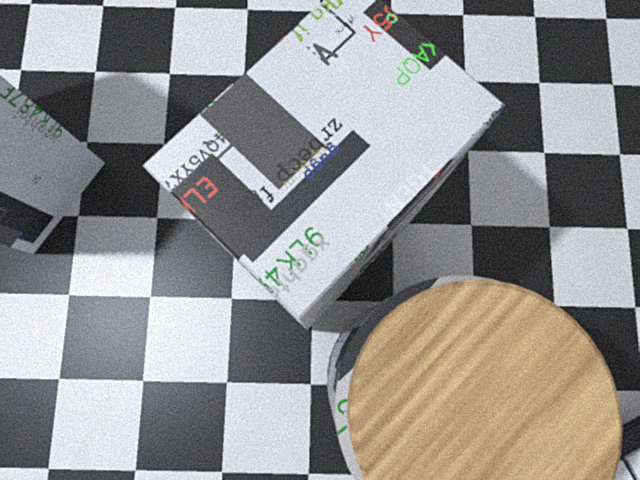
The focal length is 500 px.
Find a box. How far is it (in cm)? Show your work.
Position in the image: (325, 150)
Edges: (225, 247), (430, 42)
Size in pixels = sqrt((430 - 225)**2 + (247 - 42)**2) = 290 px
Real size ~ 9.2 cm
Depth = focal length * real size / size in pixels = 500 * 9.2 / 290 = 15.9 cm
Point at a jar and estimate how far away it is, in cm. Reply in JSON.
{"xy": [472, 388], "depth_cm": 14.9}
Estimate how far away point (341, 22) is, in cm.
16.1
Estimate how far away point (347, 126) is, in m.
0.154
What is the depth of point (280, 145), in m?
0.153
